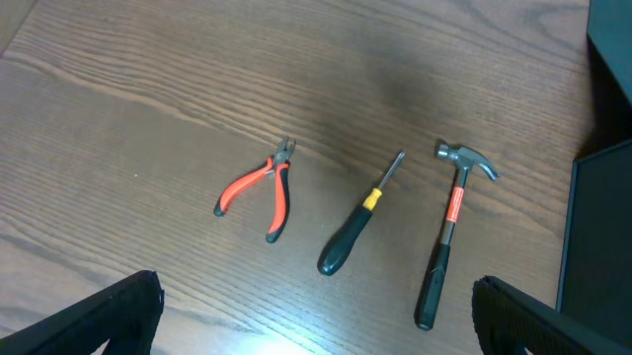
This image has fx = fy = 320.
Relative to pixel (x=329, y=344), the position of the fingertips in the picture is higher.
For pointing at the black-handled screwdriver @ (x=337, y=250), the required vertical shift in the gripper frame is down.
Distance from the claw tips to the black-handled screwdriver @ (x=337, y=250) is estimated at 22.2 cm.
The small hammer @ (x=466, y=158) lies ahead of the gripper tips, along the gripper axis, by 23.6 cm.
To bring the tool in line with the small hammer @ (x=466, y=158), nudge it right.
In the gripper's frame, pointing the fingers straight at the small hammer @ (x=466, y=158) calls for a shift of 15.4 cm to the right and 5.6 cm down.
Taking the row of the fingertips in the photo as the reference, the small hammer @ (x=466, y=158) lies above it.
